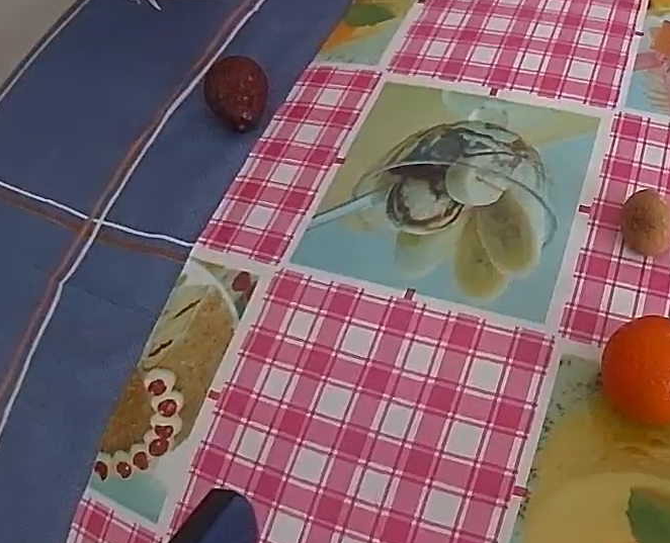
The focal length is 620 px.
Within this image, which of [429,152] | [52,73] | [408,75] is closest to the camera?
[429,152]

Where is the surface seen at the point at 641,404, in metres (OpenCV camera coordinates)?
(0.100, 0.045, 0.184)

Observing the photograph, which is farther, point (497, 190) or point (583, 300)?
point (497, 190)

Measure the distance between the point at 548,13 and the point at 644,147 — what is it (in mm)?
109

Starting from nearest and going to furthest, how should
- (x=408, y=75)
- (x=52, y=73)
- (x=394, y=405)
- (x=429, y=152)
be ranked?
(x=394, y=405), (x=429, y=152), (x=408, y=75), (x=52, y=73)

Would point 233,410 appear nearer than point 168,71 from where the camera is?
Yes

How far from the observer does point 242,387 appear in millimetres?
251

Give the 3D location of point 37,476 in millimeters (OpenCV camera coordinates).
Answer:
(-145, 89, 257)

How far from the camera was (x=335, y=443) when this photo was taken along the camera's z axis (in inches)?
9.00

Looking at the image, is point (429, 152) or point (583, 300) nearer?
point (583, 300)

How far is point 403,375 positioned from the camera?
235 millimetres

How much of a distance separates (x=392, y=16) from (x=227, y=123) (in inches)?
4.56

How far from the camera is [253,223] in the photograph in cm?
29.3

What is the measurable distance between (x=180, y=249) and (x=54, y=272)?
83 millimetres

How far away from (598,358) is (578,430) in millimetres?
30

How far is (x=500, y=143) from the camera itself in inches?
11.07

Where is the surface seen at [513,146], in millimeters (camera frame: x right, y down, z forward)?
(82, -60, 278)

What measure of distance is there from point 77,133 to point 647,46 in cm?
34.5

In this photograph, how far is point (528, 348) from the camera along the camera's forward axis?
0.746 feet

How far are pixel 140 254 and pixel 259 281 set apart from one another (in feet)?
0.24

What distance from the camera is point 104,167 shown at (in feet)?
1.14

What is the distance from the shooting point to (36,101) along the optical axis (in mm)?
414

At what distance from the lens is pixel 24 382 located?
0.28 m
